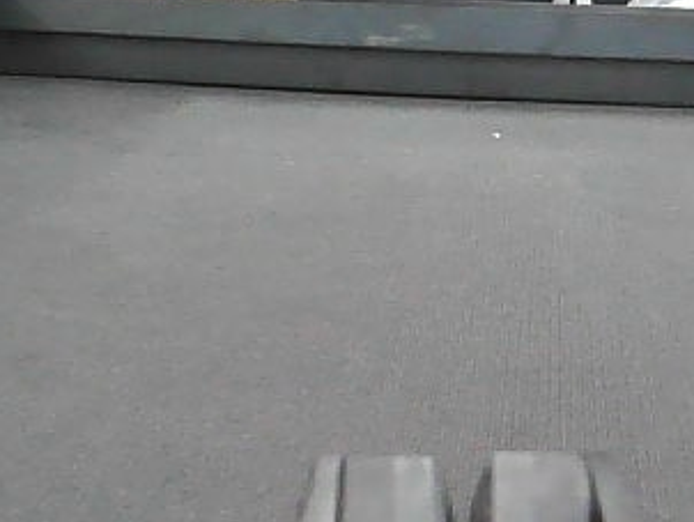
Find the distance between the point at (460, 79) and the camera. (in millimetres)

949 mm

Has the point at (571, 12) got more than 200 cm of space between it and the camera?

nope

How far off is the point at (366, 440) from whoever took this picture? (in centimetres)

44.6 cm

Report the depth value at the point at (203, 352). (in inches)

20.5 in

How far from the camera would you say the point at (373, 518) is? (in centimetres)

10.0 cm

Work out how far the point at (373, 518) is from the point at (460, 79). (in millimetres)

872 mm

